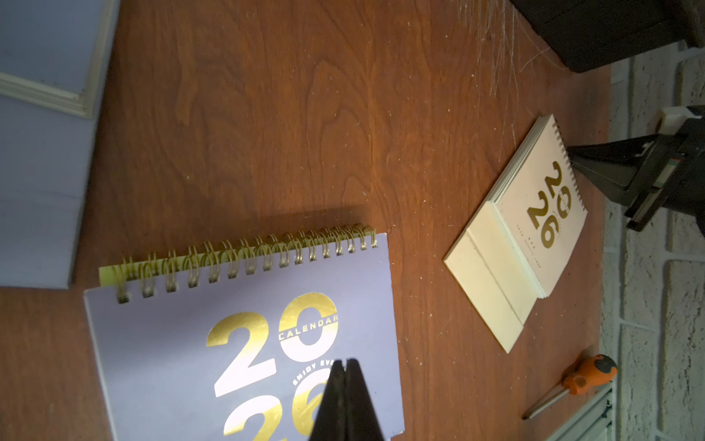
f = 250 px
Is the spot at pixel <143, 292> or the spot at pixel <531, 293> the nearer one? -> spot at pixel <143, 292>
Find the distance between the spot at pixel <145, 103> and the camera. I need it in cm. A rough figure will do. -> 13
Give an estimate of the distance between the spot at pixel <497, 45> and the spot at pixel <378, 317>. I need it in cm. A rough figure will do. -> 28
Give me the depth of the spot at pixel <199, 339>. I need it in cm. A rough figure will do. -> 12
